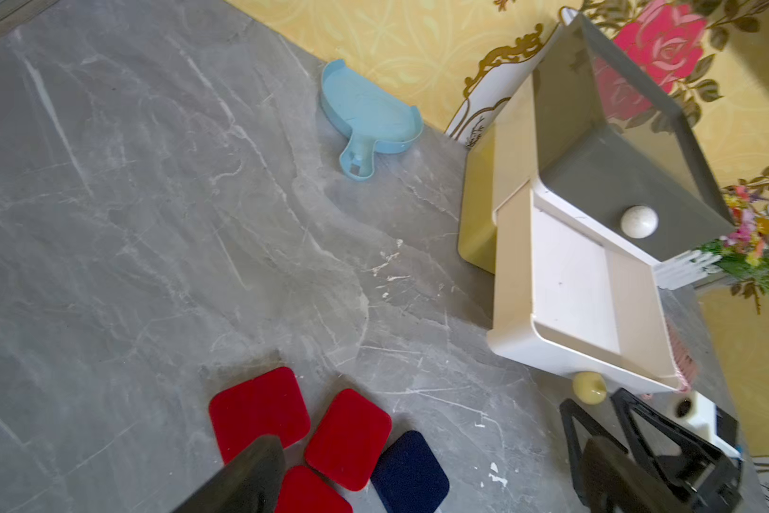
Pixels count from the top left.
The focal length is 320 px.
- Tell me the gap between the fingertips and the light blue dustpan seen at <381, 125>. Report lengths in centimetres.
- 42.3 cm
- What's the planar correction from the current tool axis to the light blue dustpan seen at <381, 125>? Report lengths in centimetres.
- 6.2 cm to the left; 6.3 cm up
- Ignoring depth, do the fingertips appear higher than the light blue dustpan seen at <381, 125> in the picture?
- no
